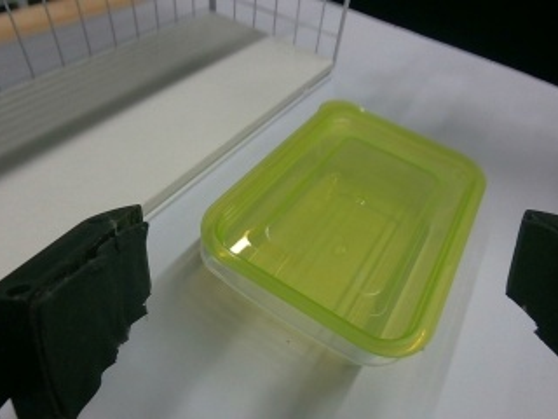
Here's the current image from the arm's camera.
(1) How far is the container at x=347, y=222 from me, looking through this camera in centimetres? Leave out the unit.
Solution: 24.9
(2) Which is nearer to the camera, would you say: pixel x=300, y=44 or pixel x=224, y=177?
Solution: pixel x=224, y=177
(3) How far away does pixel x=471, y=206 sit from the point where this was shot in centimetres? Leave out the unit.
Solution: 20.8
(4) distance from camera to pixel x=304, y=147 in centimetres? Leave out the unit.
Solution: 23.8
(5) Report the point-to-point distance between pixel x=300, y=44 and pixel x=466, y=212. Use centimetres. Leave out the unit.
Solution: 28.7
